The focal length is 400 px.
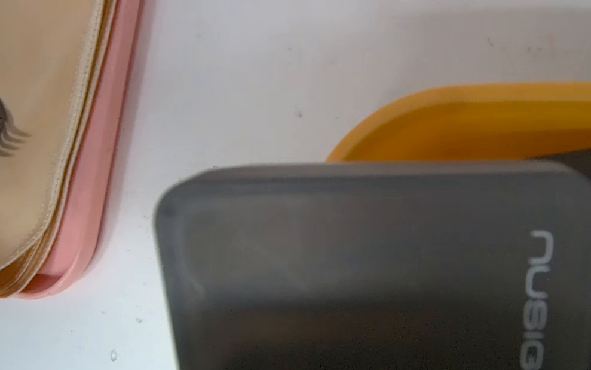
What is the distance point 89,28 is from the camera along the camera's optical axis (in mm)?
265

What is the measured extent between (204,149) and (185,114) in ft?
0.074

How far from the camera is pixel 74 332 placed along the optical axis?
0.798ft

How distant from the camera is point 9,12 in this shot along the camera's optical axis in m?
0.300

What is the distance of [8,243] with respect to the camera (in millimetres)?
246

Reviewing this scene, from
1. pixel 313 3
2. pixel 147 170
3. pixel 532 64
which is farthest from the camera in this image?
pixel 147 170

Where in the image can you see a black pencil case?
(369, 284)

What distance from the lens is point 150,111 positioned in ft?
0.821

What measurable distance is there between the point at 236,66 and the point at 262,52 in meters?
0.016

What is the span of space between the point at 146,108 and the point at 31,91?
0.245 ft

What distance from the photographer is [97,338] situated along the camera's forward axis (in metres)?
0.236

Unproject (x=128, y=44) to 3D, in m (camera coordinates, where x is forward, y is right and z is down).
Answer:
(0.253, -0.085, -0.068)

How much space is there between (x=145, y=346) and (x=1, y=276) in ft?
0.257

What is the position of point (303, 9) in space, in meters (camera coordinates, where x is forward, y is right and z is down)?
(0.223, 0.007, -0.083)

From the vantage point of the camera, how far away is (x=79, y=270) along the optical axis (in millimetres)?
238

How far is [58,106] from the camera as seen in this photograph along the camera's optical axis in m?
0.269

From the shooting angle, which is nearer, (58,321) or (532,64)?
(532,64)

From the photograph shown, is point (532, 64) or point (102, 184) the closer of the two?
point (532, 64)
